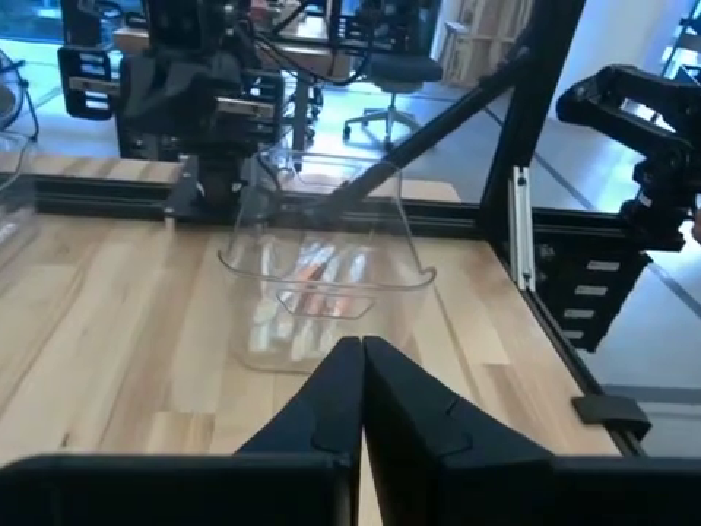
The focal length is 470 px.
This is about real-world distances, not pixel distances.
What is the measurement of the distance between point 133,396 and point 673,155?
2.259ft

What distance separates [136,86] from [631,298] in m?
2.345

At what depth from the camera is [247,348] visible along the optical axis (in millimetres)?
412

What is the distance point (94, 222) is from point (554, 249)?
2.002 feet

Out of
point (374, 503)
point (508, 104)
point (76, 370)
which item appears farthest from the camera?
point (508, 104)

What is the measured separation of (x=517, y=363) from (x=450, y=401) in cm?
41.5

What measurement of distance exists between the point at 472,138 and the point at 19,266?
339.4 cm

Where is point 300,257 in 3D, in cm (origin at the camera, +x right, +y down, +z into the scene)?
(-6.0, -0.6, 55.9)

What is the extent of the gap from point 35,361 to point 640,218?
75.2 cm

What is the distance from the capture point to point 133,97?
1.136 ft

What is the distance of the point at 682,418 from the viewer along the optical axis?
5.248 ft

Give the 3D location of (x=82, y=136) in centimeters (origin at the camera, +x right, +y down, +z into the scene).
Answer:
(-159.9, -75.4, 272.6)

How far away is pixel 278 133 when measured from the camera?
1.321 feet

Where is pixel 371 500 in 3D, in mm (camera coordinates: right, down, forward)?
(14, 162, 321)

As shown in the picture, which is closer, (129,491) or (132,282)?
(129,491)

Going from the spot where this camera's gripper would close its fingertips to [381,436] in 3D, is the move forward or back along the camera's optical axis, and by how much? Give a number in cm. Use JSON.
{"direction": "back", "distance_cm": 2.5}

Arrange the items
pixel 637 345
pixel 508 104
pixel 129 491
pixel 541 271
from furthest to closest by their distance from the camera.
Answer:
pixel 637 345
pixel 541 271
pixel 508 104
pixel 129 491

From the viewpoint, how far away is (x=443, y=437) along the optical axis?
0.062m

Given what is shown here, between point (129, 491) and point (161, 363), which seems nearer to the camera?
point (129, 491)

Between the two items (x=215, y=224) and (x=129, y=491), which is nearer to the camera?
(x=129, y=491)

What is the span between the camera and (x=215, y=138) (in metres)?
0.398

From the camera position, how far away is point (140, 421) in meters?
0.347

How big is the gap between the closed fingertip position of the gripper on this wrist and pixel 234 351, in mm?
333

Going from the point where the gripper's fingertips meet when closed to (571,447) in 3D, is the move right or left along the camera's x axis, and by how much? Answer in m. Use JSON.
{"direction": "right", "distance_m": 0.171}

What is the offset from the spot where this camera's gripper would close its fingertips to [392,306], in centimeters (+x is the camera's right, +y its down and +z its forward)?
(3.9, 2.5, 39.4)

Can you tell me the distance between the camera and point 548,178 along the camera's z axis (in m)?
3.167

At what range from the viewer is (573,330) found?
2.433 ft
